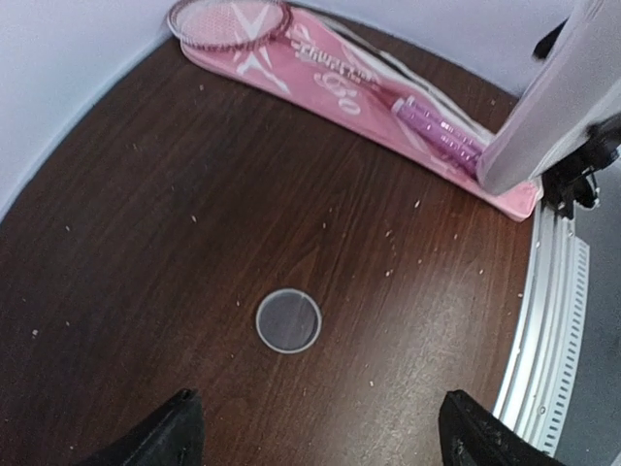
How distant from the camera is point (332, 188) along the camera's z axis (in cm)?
39.5

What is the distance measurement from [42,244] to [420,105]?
1.853 feet

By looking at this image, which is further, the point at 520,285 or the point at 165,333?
the point at 520,285

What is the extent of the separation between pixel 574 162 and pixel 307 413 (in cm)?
52.4

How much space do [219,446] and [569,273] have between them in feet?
1.679

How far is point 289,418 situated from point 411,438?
0.131 meters

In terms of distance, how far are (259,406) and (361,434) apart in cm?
10.7

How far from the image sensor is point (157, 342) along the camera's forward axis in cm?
30.5

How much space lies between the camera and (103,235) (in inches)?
13.38

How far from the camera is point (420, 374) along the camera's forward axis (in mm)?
322

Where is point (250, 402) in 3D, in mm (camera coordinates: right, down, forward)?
(-68, 158, 295)

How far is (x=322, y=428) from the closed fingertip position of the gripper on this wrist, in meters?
0.239

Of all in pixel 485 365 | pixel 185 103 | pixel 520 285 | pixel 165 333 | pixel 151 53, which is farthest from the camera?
pixel 151 53

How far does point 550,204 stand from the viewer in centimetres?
43.3

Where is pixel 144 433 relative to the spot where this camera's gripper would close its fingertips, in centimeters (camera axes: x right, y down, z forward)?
(-4.4, -0.6, -2.9)

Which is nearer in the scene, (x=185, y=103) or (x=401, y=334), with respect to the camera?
(x=401, y=334)

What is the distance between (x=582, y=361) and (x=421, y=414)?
268 mm

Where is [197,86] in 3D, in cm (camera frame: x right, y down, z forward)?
(-18.7, -24.0, 44.2)

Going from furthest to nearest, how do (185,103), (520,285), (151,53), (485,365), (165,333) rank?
1. (151,53)
2. (185,103)
3. (520,285)
4. (485,365)
5. (165,333)

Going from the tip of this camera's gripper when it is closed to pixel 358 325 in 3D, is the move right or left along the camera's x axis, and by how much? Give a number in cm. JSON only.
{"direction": "right", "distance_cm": 4.1}

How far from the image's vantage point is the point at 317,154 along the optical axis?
1.352 feet

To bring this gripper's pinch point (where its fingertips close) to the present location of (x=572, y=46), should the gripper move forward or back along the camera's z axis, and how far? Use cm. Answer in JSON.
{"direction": "forward", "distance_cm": 4.2}

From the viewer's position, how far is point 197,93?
43.7 centimetres

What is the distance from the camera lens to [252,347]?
316 mm

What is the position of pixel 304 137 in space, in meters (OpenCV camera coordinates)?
(-0.020, -0.141, 0.421)

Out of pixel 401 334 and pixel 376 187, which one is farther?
pixel 376 187

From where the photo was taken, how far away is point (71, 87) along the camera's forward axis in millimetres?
379
